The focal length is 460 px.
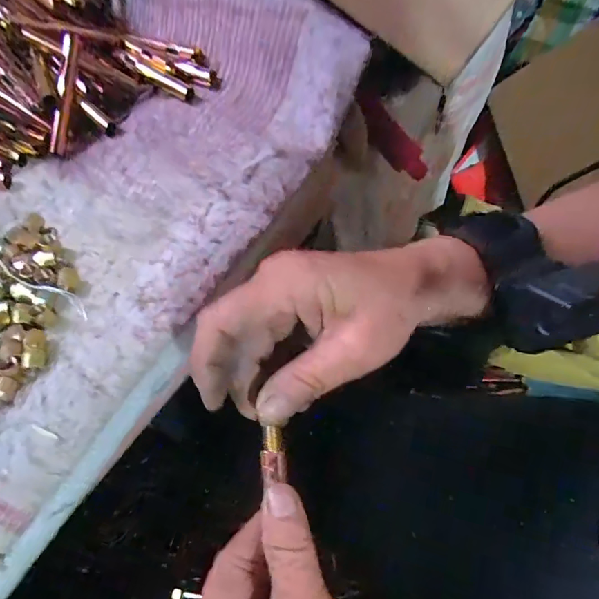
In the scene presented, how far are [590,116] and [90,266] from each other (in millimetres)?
1096

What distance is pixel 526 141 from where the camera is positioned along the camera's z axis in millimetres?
1075

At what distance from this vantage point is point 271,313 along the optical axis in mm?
200

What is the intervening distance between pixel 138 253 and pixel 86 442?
12.8 cm

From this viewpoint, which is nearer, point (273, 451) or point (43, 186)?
point (273, 451)

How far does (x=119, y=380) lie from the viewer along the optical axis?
0.23 meters

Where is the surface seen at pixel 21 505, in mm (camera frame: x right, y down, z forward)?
(-133, 98, 197)

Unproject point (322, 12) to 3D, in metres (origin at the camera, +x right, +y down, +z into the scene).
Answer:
(0.014, -0.203, 0.358)

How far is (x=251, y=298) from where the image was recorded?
0.643 ft

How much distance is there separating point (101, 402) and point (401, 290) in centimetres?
16.0

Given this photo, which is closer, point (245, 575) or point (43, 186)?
point (245, 575)

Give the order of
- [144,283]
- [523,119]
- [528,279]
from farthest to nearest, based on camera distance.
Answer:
[523,119] > [528,279] > [144,283]

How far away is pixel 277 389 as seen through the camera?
0.646 feet

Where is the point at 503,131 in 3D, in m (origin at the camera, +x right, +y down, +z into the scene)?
(0.431, -0.351, 1.073)

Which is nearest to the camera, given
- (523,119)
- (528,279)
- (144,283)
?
(144,283)

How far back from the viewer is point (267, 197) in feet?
1.07

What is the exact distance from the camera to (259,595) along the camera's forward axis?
0.18 meters

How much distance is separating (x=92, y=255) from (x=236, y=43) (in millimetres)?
206

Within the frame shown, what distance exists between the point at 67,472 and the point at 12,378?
2.40 inches

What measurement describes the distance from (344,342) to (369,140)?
29.3 cm

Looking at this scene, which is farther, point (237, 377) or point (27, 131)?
point (27, 131)

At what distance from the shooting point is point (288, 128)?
36.9 centimetres

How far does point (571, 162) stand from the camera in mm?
1109
